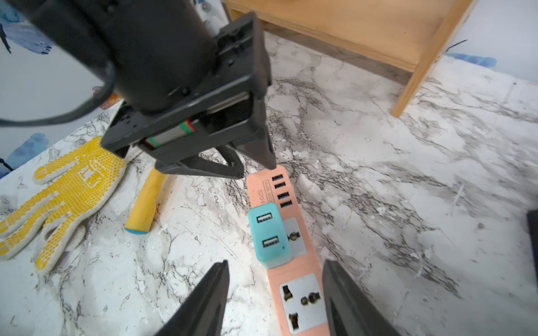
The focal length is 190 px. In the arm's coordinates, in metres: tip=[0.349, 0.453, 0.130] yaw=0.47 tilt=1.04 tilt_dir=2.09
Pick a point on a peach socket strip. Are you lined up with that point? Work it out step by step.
Peach socket strip: at (300, 293)
Spot straight below the gripper: (279, 283)
Error right in the picture ≈ 0.018 m
Error up in the picture ≈ -0.007 m
Picture right, in the arm's axes = (cos(yaw), sin(yaw)) = (cos(0.47), sin(0.47)) = (0.892, 0.453)
Picture up, in the arm's axes = (-sin(yaw), cos(yaw)) = (-0.453, 0.892)
Move = error right * picture right + error up * picture up = 0.018 * (0.892, 0.453) + (-0.007) * (-0.453, 0.892) = (0.019, 0.002) m
Target = tip + move = (0.349, 0.453) + (0.019, 0.002) = (0.368, 0.455) m
Length of the move = sqrt(0.019^2 + 0.002^2) = 0.019 m
Lined up (within 0.02 m)? 0.019 < 0.02, so yes
